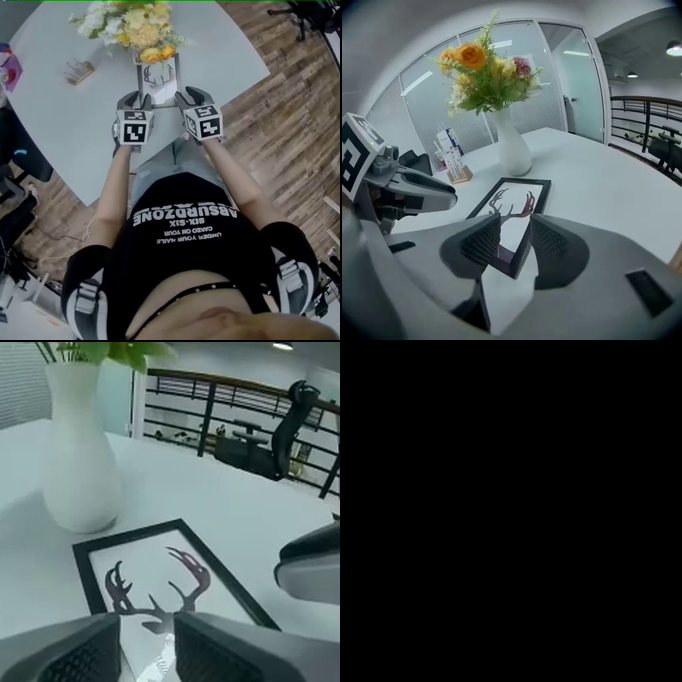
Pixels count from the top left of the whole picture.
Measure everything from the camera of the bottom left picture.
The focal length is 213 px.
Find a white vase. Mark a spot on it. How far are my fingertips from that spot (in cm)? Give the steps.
Where the fingertips would meet: pixel (165, 603), depth ≈ 11.0 cm
White vase: pixel (83, 459), depth ≈ 22.1 cm
Ahead = object depth - fingertip depth = 22.1 - 11.0 = 11.1 cm
Right of the fingertips ≈ -8.0 cm
Down from the fingertips ≈ -10.2 cm
Distance = √(ahead² + right² + down²) = √(11.1² + (-8.0)² + (-10.2)²) = 17.1 cm
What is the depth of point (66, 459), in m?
0.22
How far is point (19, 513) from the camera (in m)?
0.30
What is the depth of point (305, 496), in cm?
42.6
